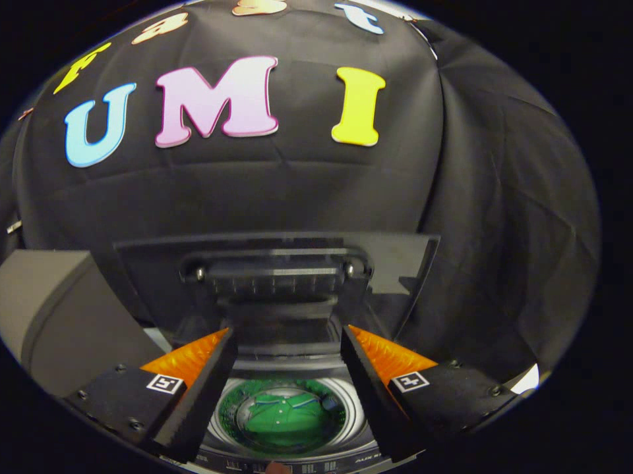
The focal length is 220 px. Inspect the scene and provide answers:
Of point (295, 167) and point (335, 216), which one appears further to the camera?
point (335, 216)

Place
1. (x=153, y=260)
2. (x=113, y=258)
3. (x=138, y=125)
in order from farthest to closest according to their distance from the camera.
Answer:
1. (x=113, y=258)
2. (x=138, y=125)
3. (x=153, y=260)

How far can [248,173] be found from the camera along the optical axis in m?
0.54

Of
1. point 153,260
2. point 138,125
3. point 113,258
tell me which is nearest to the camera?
point 153,260

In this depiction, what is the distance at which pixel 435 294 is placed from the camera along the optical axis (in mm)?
726

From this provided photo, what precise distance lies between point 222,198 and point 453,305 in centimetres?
88.8

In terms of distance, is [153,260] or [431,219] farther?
[431,219]

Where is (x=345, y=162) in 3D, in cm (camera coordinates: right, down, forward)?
(9.0, -24.8, 59.5)

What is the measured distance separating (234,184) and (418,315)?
905 millimetres

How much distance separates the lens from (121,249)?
15.5 centimetres

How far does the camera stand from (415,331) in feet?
2.68

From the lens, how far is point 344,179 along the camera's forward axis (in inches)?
24.38

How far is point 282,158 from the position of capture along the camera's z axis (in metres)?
0.55

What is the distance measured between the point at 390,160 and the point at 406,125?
0.514 ft

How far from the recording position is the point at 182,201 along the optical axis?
1.718 ft

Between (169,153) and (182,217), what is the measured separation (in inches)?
8.79

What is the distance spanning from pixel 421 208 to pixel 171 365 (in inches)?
33.21

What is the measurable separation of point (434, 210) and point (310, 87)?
620 millimetres

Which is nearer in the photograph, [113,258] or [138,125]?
[138,125]

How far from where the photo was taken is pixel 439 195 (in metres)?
0.68

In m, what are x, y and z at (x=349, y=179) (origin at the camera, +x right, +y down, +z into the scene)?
(0.102, -0.197, 0.622)

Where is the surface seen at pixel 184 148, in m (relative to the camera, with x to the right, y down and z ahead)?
(-0.345, -0.282, 0.456)

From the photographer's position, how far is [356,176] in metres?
0.62
